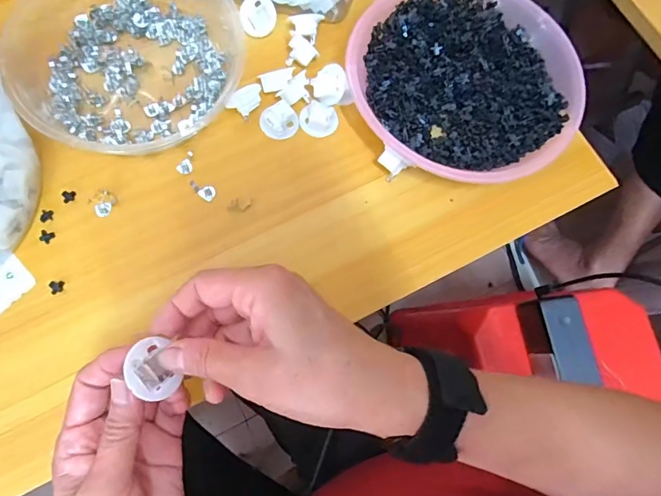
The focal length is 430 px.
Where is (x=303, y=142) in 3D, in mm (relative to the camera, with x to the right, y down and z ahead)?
(-24, -90, 368)

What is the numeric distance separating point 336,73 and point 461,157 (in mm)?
125

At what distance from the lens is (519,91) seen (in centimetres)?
38.9

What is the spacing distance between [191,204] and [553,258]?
71.8 cm

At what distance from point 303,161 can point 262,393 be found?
0.704 feet

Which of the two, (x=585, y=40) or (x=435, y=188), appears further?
(x=585, y=40)

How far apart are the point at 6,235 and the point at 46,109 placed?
0.11 meters

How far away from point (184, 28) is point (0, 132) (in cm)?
17.7

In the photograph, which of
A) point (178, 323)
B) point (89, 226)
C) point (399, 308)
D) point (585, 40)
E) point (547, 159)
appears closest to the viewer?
point (178, 323)

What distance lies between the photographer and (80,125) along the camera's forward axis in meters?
0.34

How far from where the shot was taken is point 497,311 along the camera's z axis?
1.978 feet

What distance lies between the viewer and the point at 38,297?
1.006 ft

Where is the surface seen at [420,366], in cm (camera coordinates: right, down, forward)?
(4.4, 5.9, 22.2)

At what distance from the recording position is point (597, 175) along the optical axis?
40.2 cm

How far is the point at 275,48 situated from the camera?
0.41 meters

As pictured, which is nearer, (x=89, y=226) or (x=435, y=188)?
(x=89, y=226)

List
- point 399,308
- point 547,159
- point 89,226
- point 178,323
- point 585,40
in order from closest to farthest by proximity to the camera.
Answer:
point 178,323
point 89,226
point 547,159
point 399,308
point 585,40

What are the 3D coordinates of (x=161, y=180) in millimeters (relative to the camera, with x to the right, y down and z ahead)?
(-139, -56, 344)

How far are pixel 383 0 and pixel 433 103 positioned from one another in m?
0.10

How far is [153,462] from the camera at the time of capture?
0.25 meters

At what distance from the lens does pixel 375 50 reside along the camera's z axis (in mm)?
379

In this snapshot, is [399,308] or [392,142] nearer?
[392,142]

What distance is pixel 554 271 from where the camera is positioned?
82.9cm
